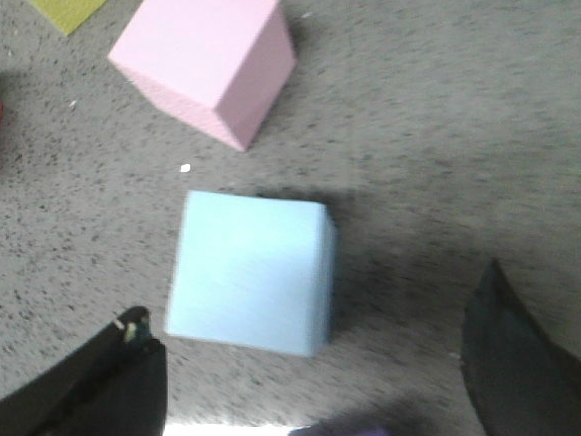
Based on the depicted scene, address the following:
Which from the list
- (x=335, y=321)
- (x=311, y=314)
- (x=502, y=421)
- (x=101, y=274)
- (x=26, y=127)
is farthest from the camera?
(x=26, y=127)

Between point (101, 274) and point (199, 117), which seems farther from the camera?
point (101, 274)

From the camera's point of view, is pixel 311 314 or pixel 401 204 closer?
pixel 311 314

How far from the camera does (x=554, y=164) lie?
252 mm

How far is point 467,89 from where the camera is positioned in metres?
0.268

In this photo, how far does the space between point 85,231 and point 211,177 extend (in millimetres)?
77

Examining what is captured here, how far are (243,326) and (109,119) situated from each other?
0.549ft

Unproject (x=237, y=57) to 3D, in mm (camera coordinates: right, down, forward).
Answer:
(-24, -73, 226)

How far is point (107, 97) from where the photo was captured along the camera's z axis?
0.301 m

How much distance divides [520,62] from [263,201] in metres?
0.166

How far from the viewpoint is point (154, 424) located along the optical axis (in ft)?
0.370

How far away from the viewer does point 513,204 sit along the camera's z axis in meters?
0.251

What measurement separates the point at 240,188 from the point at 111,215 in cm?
7.5

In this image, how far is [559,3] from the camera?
0.888 feet

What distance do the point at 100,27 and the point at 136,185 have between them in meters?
0.109

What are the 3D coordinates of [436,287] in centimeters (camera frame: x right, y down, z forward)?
(7.3, 3.5, 24.8)

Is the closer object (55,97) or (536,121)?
(536,121)

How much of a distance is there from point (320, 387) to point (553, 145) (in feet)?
0.557

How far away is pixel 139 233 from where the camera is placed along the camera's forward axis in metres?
0.279

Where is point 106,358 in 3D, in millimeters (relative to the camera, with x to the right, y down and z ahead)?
(-33, 25, 91)

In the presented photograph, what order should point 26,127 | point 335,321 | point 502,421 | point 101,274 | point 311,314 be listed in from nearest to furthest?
point 502,421 < point 311,314 < point 335,321 < point 101,274 < point 26,127

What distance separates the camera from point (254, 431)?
0.800ft

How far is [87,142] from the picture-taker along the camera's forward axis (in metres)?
0.297
